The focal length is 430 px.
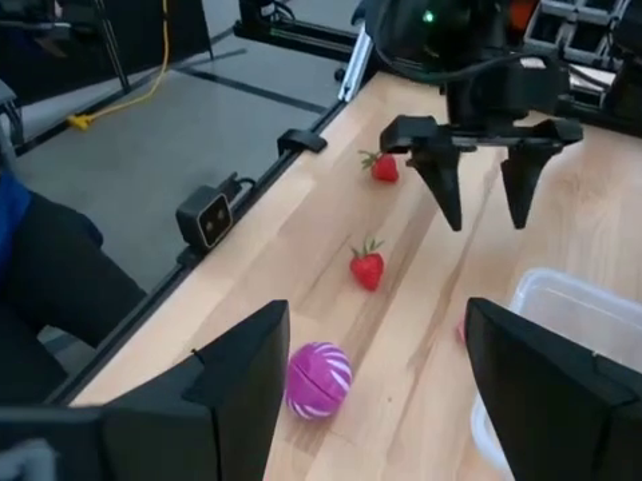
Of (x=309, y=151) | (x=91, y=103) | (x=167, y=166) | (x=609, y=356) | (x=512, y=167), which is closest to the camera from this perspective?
(x=609, y=356)

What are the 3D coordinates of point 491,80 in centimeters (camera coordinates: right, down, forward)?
(14.1, -13.2, 35.2)

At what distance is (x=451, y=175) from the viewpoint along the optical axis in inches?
14.75

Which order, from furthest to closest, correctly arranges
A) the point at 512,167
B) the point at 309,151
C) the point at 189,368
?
1. the point at 309,151
2. the point at 512,167
3. the point at 189,368

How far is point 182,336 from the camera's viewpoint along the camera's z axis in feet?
1.23

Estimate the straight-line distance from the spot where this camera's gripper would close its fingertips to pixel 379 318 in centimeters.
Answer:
28.4

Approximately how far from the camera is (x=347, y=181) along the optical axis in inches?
20.16

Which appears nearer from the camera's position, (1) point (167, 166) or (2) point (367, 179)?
(2) point (367, 179)

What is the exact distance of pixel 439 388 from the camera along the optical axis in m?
0.34

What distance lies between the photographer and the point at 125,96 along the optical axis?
2.26m

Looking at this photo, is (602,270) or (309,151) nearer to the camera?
(602,270)

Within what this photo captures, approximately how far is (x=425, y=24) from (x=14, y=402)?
706 mm

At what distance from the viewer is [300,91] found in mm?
2295

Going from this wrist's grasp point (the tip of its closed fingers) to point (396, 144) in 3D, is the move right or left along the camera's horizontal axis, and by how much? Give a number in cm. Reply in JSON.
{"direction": "right", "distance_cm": 5.2}

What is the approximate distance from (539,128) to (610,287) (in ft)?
0.56

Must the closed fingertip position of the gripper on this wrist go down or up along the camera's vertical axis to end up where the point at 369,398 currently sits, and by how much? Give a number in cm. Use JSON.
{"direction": "down", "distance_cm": 10.5}

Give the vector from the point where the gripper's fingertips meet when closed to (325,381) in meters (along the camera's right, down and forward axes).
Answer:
(-0.010, 0.079, 0.192)

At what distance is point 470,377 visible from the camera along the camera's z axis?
0.35 metres

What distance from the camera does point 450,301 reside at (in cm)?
39.7

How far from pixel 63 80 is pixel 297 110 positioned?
116.5 centimetres

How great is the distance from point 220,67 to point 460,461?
2.55 m

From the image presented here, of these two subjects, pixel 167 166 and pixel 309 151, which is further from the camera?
pixel 167 166

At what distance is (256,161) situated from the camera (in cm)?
188.9

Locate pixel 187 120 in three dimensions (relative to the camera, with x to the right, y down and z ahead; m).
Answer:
(-0.642, -0.580, 2.111)

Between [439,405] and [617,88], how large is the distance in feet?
1.69

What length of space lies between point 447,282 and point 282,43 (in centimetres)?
55.2

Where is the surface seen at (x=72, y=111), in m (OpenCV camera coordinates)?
(-1.205, -0.628, 2.126)
